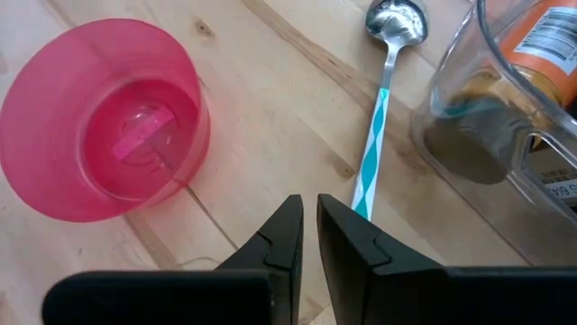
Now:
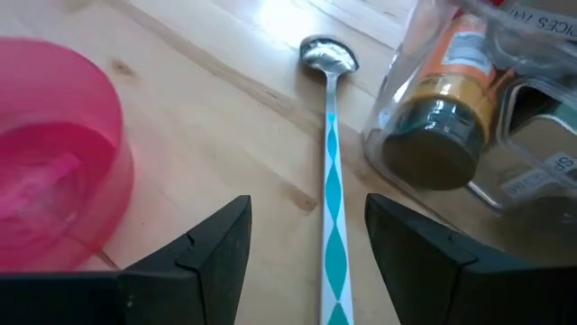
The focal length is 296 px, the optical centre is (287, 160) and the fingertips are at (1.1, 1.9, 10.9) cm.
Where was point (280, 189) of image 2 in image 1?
[325, 155]
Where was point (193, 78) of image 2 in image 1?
[262, 40]
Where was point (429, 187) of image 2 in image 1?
[463, 176]
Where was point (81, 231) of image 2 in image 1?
[176, 175]
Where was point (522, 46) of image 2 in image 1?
out of view
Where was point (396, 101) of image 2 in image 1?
[450, 86]
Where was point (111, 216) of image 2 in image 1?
[196, 163]
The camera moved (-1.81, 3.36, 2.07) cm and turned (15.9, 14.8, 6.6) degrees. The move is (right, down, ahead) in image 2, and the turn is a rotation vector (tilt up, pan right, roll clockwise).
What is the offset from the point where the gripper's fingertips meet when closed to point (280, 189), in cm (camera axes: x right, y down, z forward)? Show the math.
In image 1: (325, 155)
Lens distortion: small
Corrected for the turn = (325, 155) rotated by (-15.9, -14.8, -6.6) degrees = (252, 239)
Shift in y = 239 - 189 = 50 px
Pixels from centre = 239 - 160 = 79 px
Depth = (focal length * move down - pixels from centre * move ahead) / shift = (296 * 3.36 - 79 * 2.07) / 50 = (994.56 - 163.53) / 50 = 831.03 / 50 = 16.6 cm
Right of the camera = (x - centre x) * depth / focal length = (280 - 287) * 16.6 / 296 = -0.4 cm
Down from the camera = (y - centre y) * depth / focal length = (189 - 160) * 16.6 / 296 = 1.6 cm
From the fingertips = (right, down, depth) - fingertips = (-0.4, 1.6, 16.6) - (1.1, 1.9, 10.9) = (-1.5, -0.3, 5.7) cm
If I closed now, would that point be between the fingertips? no
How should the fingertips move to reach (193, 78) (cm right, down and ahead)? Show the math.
In image 1: (262, 40)
Lens distortion: small
Corrected for the turn = (262, 40) rotated by (-15.9, -14.8, -6.6) degrees = (177, 132)
Shift in y = 132 - 78 = 54 px
Pixels from centre = 132 - 160 = -28 px
Depth = (focal length * move down - pixels from centre * move ahead) / shift = (296 * 3.36 - (-28) * 2.07) / 54 = (994.56 - (-57.96)) / 54 = 1052.52 / 54 = 19.5 cm
Right of the camera = (x - centre x) * depth / focal length = (193 - 287) * 19.5 / 296 = -6.2 cm
Down from the camera = (y - centre y) * depth / focal length = (78 - 160) * 19.5 / 296 = -5.4 cm
From the fingertips = (right, down, depth) - fingertips = (-6.2, -5.4, 19.5) - (1.1, 1.9, 10.9) = (-7.3, -7.3, 8.6) cm
If I closed now, would that point be between the fingertips? no
